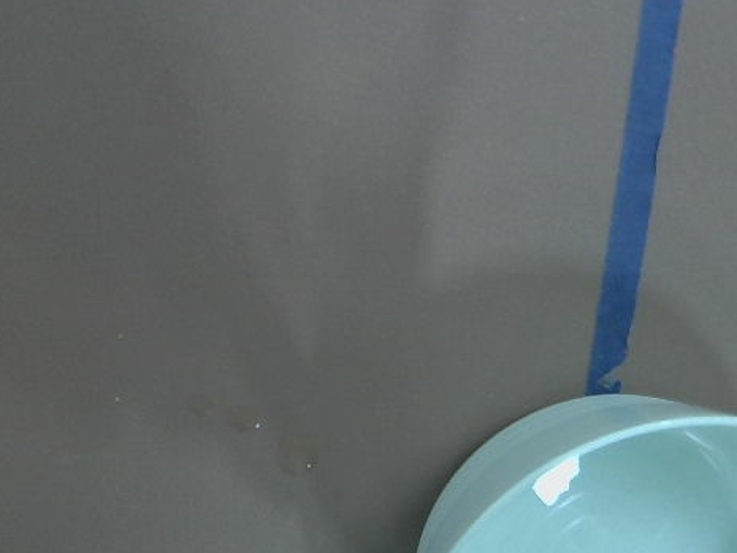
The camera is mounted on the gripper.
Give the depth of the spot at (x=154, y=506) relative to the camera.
186 millimeters
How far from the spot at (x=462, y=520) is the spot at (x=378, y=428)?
38 millimeters
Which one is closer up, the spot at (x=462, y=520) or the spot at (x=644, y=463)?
the spot at (x=462, y=520)
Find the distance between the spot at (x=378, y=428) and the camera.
188 millimeters
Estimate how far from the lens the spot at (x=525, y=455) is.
164 millimeters
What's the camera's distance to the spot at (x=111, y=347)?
178 millimeters
